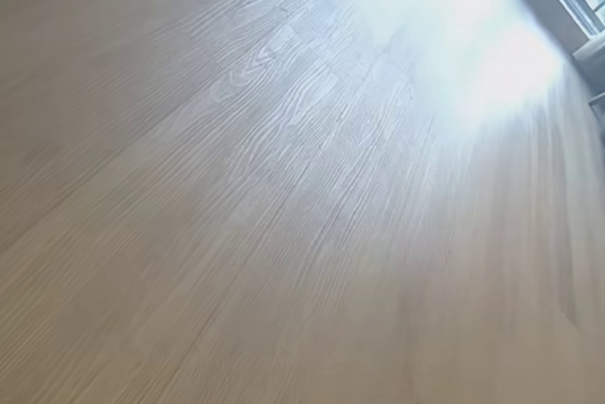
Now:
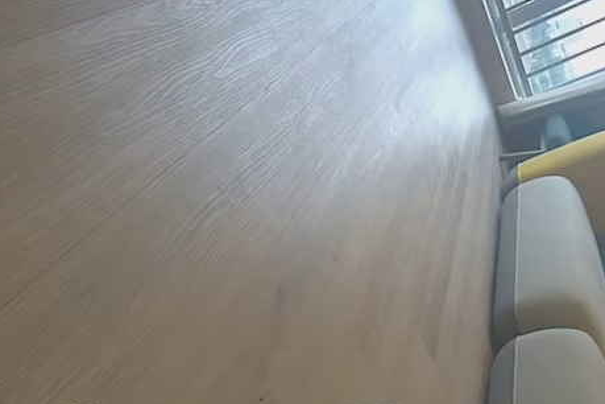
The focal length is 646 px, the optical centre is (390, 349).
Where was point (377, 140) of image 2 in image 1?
[458, 129]
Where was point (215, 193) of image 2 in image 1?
[319, 229]
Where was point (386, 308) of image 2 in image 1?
[514, 287]
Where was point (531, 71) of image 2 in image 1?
[597, 5]
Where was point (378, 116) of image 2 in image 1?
[453, 106]
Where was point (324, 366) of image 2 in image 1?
[468, 360]
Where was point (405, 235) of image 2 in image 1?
[513, 211]
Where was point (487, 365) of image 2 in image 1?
out of view
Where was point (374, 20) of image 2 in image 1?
[423, 16]
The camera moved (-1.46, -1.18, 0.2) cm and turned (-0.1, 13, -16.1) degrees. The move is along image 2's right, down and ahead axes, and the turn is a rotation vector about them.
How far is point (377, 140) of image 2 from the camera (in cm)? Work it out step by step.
In image 1: (458, 129)
Lens distortion: small
With the camera's turn undone = (458, 129) rotated by (0.1, -13, 16.1) degrees = (371, 137)
Shift in x = 371 - 377 = -6 px, too small to triangulate
Depth: about 164.2 cm
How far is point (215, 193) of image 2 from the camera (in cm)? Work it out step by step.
In image 1: (319, 229)
Lens distortion: small
With the camera's turn undone = (319, 229) rotated by (0.1, -13, 16.1) degrees = (205, 185)
Shift in x = 205 - 215 = -10 px
Pixels from centre = 205 - 390 = -185 px
Depth = (focal length * move right - pixels from centre * move ahead) / shift = (646 * (-1.46) - (-185) * 0.2) / (-10) = (-943.16 - (-37)) / (-10) = -906.16 / (-10) = 90.6 cm
